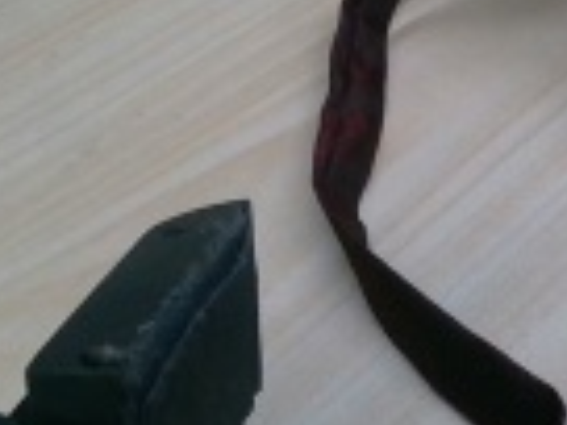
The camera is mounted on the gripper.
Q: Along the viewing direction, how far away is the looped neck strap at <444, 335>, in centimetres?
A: About 16.0cm.
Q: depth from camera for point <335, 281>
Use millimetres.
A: About 176mm.
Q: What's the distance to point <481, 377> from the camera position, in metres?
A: About 0.155m.
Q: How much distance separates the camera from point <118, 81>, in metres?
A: About 0.220m.
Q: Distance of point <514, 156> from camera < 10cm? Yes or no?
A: No.
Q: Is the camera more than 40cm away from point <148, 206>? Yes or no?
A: No.
